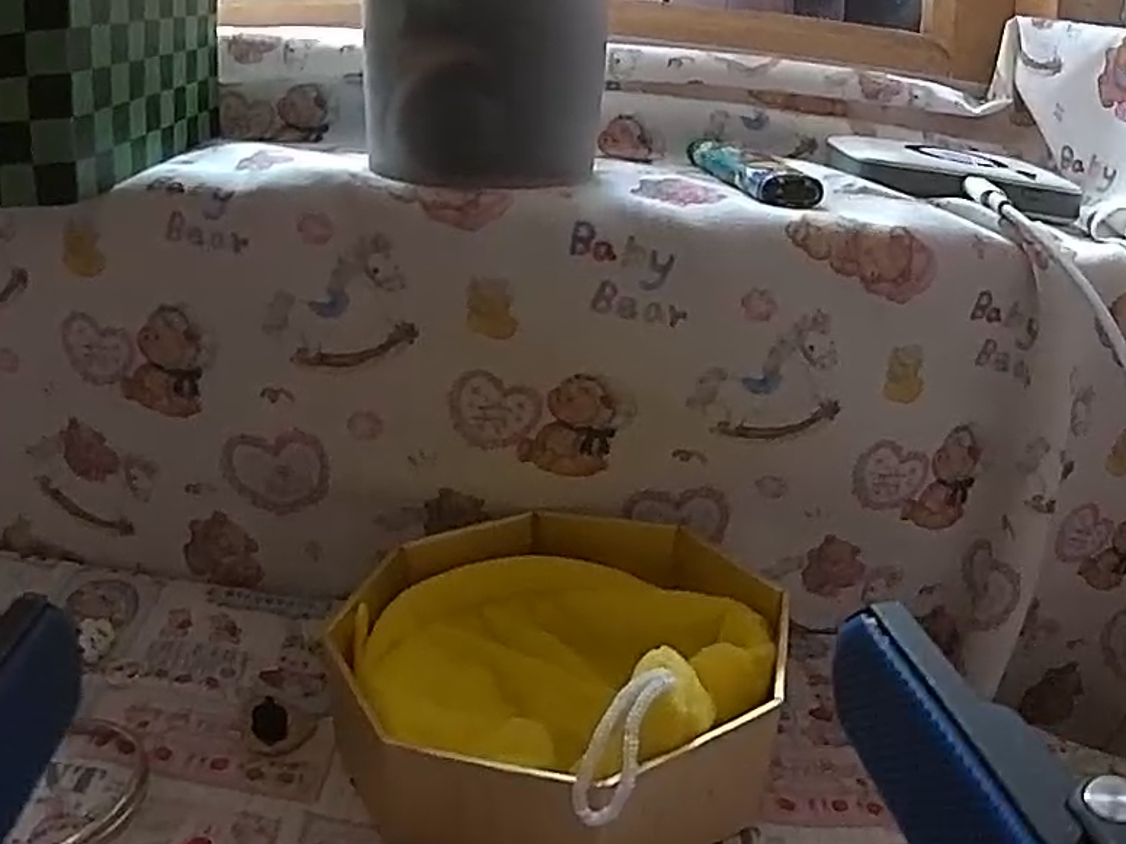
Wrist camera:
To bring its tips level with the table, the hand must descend 10.5cm.
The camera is 18.0cm above the table.
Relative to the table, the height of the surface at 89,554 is 0.0cm.
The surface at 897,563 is 2.9cm above the table.
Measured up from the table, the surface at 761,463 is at 6.5cm.
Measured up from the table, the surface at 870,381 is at 9.7cm.
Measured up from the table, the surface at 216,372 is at 8.2cm.
